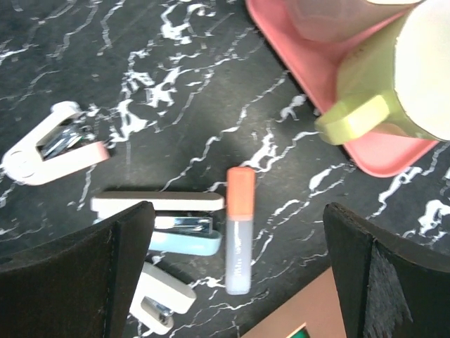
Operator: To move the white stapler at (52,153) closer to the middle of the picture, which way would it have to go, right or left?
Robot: right
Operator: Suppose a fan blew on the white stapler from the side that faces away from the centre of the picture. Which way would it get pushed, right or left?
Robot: right
